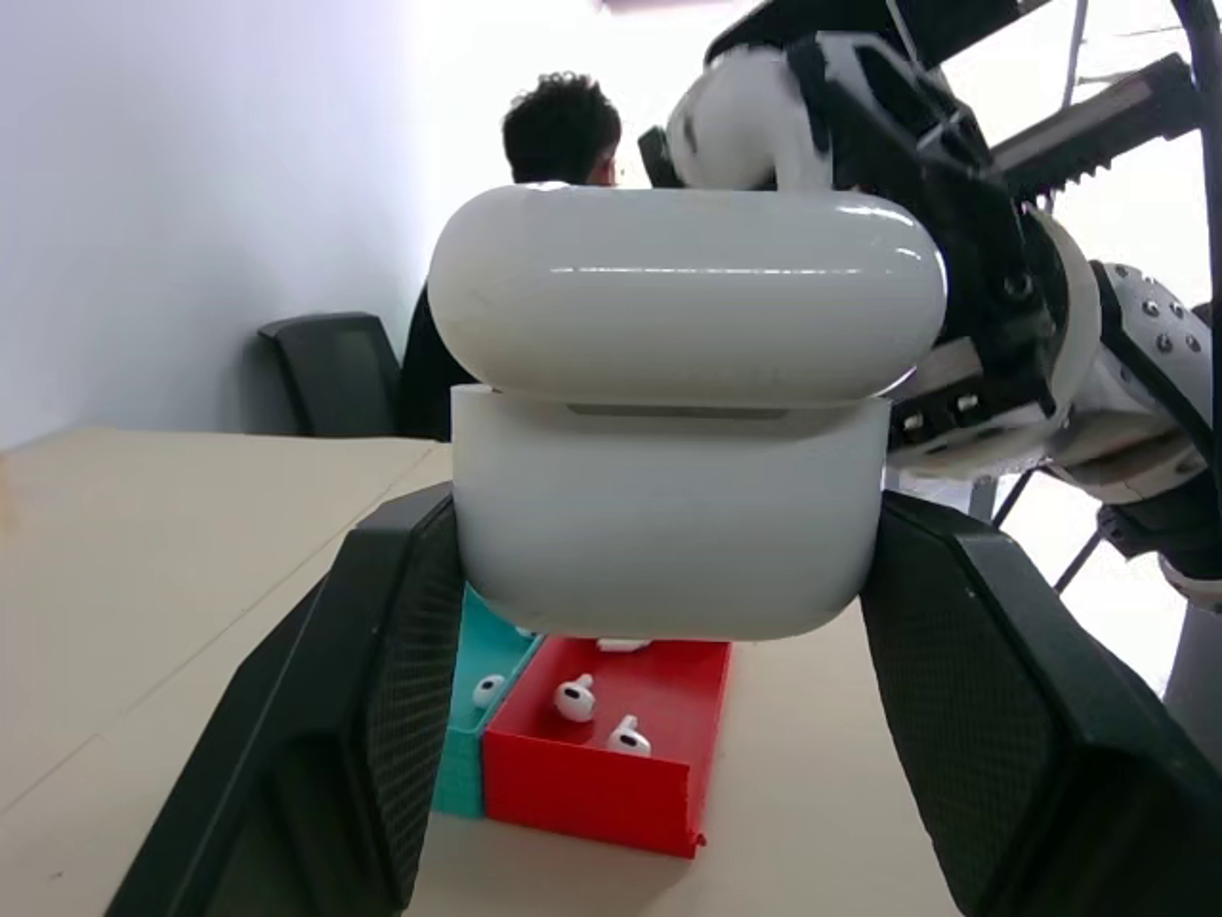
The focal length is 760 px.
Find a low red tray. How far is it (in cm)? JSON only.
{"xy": [554, 778], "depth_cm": 26.0}
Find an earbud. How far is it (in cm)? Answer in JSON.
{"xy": [575, 698], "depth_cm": 32.1}
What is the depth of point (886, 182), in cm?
13.3
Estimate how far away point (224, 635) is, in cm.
41.9
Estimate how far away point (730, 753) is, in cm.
32.1
